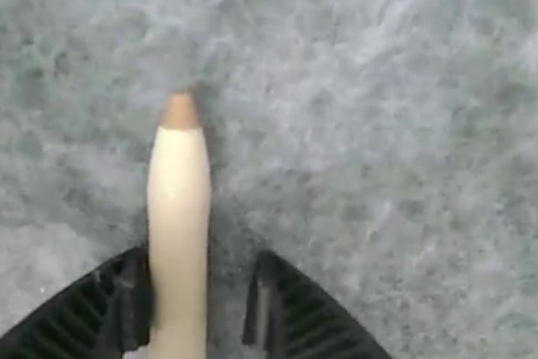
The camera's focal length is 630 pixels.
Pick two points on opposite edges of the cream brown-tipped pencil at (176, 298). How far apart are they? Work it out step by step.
True size ≈ 1.1 cm
Edges: (154, 298), (207, 298)
Size in pixels = 207 - 154 = 53 px
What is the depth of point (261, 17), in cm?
11.4
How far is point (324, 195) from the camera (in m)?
0.12
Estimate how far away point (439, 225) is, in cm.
12.6
